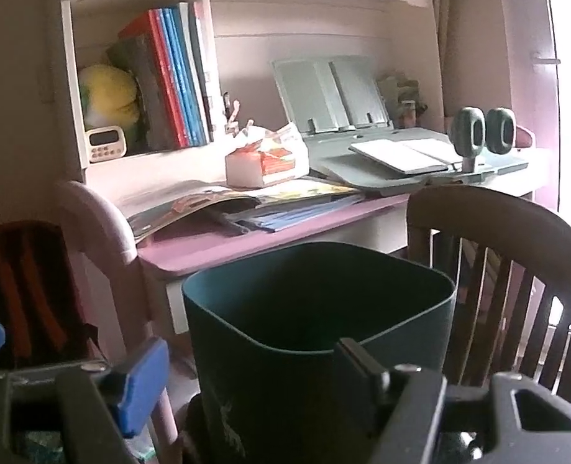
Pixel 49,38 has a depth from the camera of 83.1 cm.
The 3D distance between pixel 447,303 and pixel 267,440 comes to 19.1 cm.
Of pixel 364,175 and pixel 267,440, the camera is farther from pixel 364,175.
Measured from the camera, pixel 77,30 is 83.3 cm away.
